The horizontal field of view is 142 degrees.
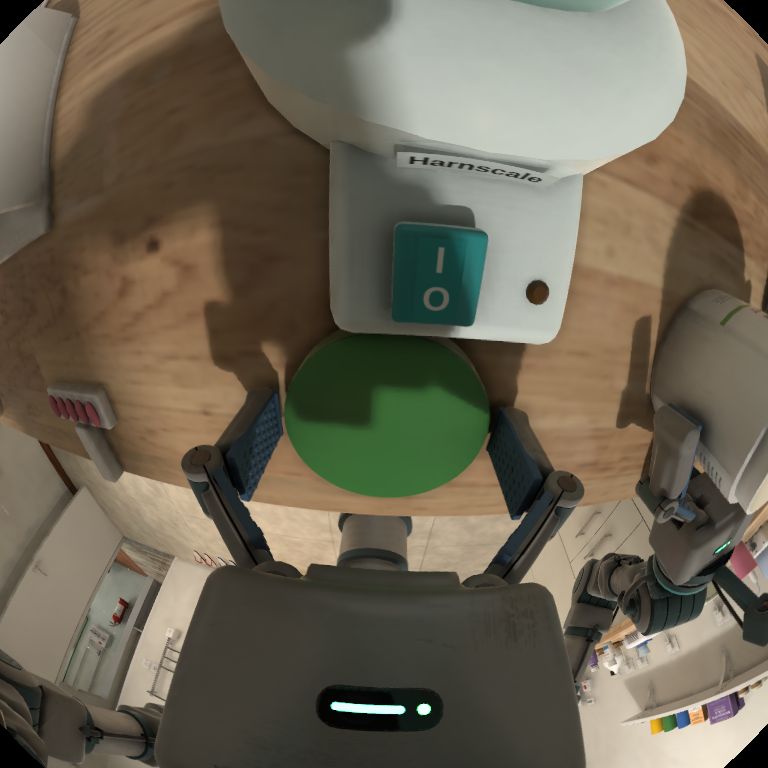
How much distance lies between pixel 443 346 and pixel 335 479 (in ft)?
0.271

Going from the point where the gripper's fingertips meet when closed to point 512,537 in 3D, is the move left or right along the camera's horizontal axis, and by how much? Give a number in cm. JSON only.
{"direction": "right", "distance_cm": 3.4}

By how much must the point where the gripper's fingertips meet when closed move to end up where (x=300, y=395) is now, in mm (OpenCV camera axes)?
(-35, -12, -15)

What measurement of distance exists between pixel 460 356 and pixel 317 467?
83 mm

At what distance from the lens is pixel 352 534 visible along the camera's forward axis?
552mm

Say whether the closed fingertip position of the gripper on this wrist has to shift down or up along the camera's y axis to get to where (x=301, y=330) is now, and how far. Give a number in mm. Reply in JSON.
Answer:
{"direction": "up", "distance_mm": 38}

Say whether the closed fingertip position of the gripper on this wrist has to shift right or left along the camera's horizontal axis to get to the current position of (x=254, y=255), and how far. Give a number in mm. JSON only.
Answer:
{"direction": "left", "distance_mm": 52}

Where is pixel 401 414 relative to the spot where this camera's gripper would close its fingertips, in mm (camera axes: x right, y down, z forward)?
(6, -4, -13)

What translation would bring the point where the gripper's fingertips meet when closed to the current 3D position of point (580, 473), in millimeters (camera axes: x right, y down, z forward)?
(121, 40, 25)

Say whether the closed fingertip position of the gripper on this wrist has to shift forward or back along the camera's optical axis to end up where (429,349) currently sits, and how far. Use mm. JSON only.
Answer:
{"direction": "back", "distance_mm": 27}

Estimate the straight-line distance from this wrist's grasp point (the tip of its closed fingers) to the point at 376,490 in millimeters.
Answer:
39

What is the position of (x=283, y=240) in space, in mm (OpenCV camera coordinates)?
(-38, -54, 104)

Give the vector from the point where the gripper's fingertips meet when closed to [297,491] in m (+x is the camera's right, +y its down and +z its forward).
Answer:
(-0.053, 0.048, 0.038)

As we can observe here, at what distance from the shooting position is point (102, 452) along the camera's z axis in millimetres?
160

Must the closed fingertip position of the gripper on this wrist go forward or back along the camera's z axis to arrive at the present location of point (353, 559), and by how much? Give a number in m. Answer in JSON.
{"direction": "forward", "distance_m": 0.373}

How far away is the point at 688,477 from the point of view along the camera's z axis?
8.9 centimetres

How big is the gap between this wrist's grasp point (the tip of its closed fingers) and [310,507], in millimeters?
90

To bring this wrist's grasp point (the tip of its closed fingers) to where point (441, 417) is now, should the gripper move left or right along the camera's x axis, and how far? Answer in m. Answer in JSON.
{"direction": "right", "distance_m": 0.022}

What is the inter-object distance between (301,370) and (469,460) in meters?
0.083

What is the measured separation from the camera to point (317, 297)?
0.115 metres
